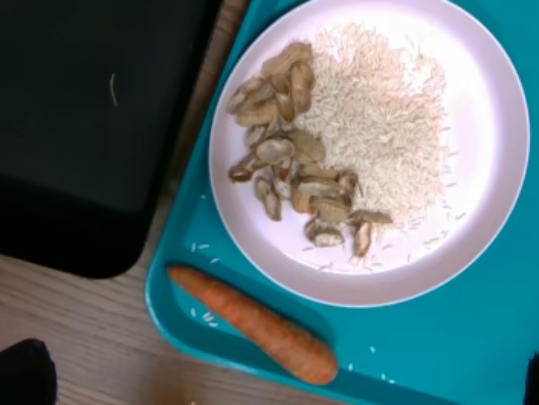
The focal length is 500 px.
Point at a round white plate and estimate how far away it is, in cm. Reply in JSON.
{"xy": [417, 259], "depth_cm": 32.2}
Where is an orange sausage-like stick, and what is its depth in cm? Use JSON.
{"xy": [295, 349], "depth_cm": 30.7}
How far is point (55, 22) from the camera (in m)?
0.264
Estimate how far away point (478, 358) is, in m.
0.355
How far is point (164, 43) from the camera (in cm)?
27.2
